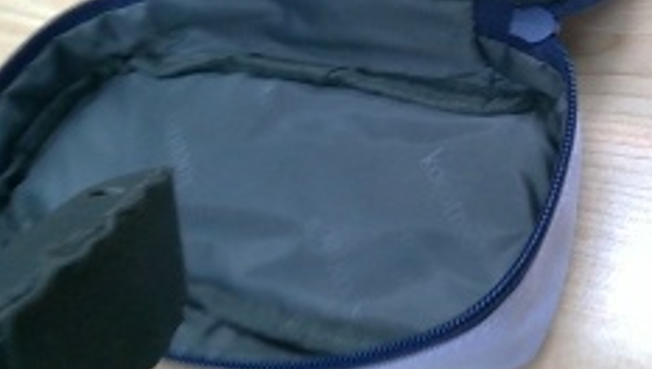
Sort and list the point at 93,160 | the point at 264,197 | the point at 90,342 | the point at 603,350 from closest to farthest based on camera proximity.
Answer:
the point at 90,342
the point at 603,350
the point at 264,197
the point at 93,160

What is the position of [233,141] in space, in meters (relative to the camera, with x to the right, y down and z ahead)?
(-0.033, -0.016, 0.235)

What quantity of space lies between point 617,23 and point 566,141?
7.5 centimetres

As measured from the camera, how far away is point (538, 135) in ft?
0.594

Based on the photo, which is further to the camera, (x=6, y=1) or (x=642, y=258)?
(x=6, y=1)

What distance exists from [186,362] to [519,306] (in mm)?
99

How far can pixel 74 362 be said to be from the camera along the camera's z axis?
70 mm

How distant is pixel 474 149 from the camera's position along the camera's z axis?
0.189m

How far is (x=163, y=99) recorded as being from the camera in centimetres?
26.2

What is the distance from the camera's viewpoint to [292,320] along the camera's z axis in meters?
0.193

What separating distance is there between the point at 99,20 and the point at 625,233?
0.715ft

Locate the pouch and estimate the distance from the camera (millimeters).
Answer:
(298,169), 217 millimeters

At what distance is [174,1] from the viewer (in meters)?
0.249

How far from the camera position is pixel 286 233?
205mm

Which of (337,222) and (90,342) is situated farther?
(337,222)

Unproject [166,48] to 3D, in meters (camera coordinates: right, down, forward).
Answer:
(-0.066, -0.058, 0.271)

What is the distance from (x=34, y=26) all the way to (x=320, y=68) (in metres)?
0.195

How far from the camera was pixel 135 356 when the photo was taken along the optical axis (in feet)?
0.259
